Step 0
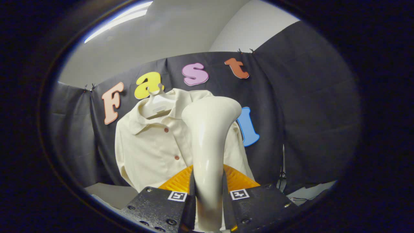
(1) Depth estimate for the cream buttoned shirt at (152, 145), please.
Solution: Relative to the camera, the cream buttoned shirt at (152, 145) sits at a depth of 27.1 centimetres.
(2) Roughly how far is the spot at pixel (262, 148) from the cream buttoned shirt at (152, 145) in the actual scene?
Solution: A string stretched from the spot at pixel (262, 148) to the cream buttoned shirt at (152, 145) would measure 68.0 centimetres.
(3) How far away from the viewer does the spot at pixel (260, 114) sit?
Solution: From the look of it, the spot at pixel (260, 114) is 70.5 centimetres from the camera.
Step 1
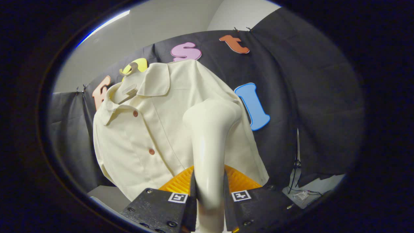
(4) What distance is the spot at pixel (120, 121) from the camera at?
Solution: The spot at pixel (120, 121) lies at roughly 18.3 centimetres from the camera.
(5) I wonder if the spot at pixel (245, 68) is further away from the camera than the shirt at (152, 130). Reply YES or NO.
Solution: YES
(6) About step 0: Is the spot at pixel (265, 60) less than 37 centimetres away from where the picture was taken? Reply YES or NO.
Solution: NO
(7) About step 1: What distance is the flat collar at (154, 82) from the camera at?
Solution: The flat collar at (154, 82) has a depth from the camera of 20.9 centimetres.
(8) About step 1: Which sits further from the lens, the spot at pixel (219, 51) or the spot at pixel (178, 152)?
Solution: For the spot at pixel (178, 152) versus the spot at pixel (219, 51), the deeper object is the spot at pixel (219, 51).
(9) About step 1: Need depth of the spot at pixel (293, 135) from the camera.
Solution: The image puts the spot at pixel (293, 135) at a depth of 54.2 centimetres.
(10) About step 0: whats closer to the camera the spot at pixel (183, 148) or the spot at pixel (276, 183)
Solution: Looking at the spot at pixel (183, 148) and the spot at pixel (276, 183), what sits nearer the lens is the spot at pixel (183, 148).
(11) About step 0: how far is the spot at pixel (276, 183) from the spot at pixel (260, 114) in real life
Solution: From the spot at pixel (260, 114) to the spot at pixel (276, 183) it is 81.5 centimetres.
